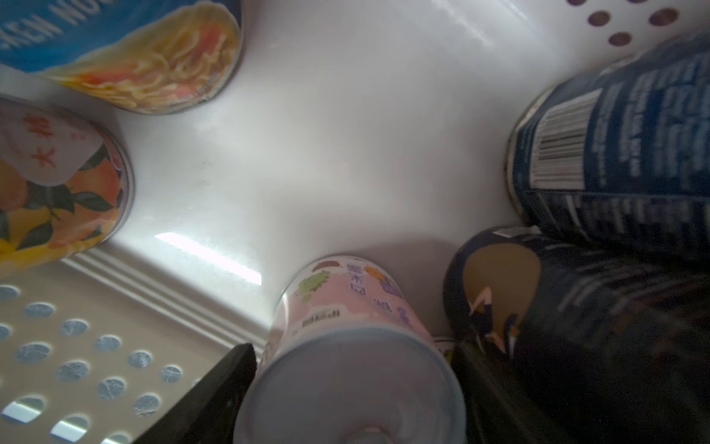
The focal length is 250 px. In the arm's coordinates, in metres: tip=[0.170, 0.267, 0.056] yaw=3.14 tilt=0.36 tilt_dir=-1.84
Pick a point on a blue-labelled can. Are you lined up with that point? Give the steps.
Blue-labelled can: pixel (151, 56)
Where the gripper would land: (343, 301)
Offset right in the image ≈ -0.064 m
Offset up in the image ≈ 0.100 m
Image right, in the arm's axes = (cos(yaw), sin(yaw)) = (cos(3.14), sin(3.14)) = (-1.000, 0.002)
Image up, in the arm's axes = (-sin(yaw), cos(yaw)) = (-0.002, -1.000)
Move = offset right × image right + offset up × image up = -0.064 × (-1.000, 0.002) + 0.100 × (-0.002, -1.000) = (0.064, -0.100) m
Goal = tip + move = (0.170, 0.267) + (0.064, -0.100) = (0.234, 0.167) m
Distance to move = √(0.064² + (-0.100)²) = 0.119 m
Lined up (within 0.02 m)? 0.119 ≥ 0.02, so no
